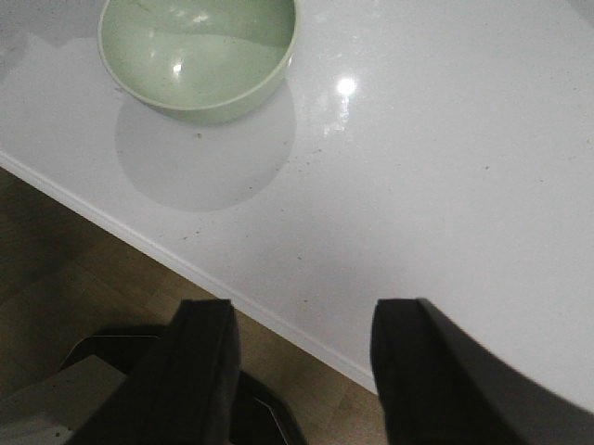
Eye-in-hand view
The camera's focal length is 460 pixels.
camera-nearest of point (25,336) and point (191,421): point (191,421)
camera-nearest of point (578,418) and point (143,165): point (578,418)
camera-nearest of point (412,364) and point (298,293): point (412,364)
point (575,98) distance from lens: 34.0 cm
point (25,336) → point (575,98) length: 110.3 cm
